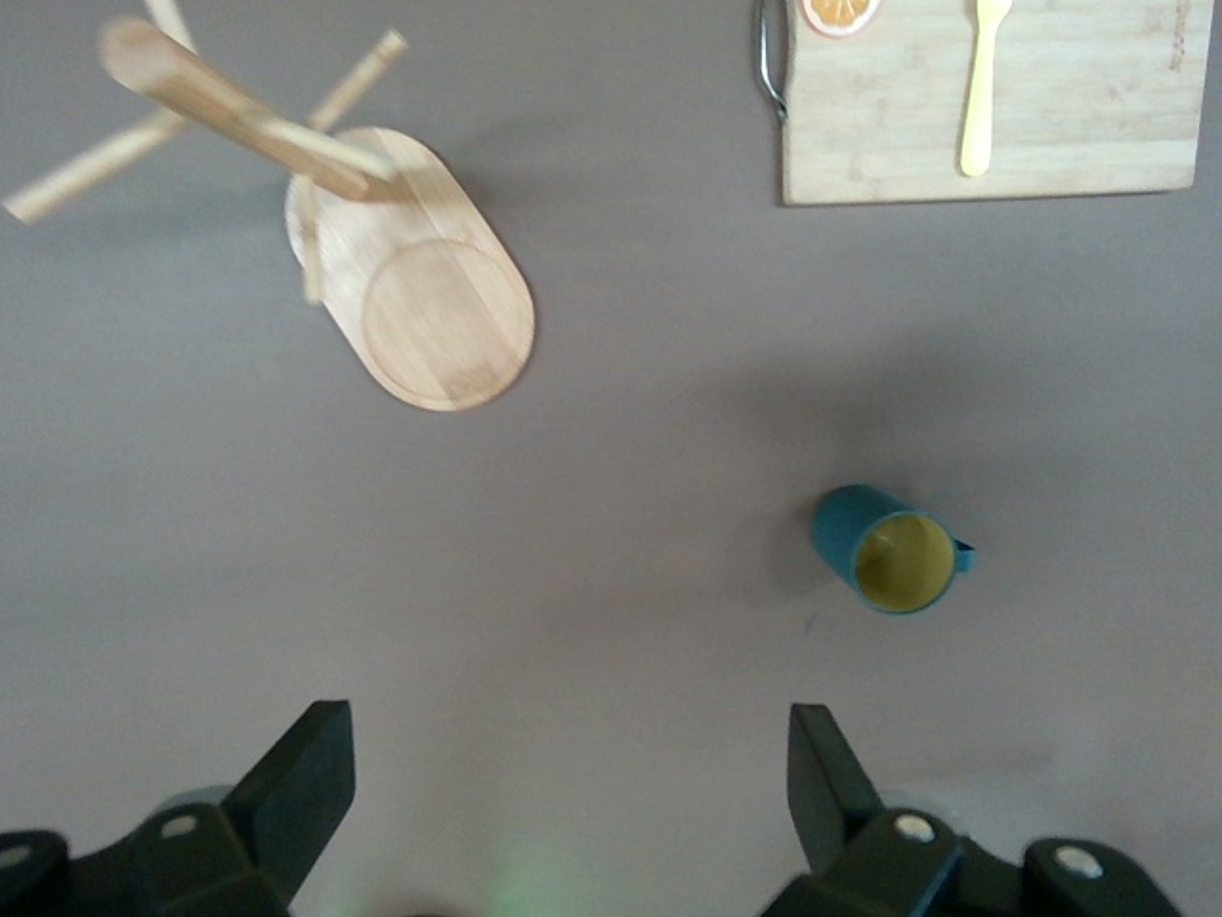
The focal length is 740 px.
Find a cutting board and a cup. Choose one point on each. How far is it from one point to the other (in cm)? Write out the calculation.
Cutting board: pixel (1100, 77), depth ≈ 56.0 cm
Cup: pixel (884, 545), depth ≈ 60.5 cm
Offset across the image ≈ 39.1 cm
Depth offset = 60.5 - 56.0 = 4.5 cm
Total distance = √(offset across the image² + depth offset²) = √(39.1² + 4.5²) = 39.4 cm
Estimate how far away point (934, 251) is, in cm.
59.3
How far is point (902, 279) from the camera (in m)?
0.595
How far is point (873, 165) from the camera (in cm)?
55.9
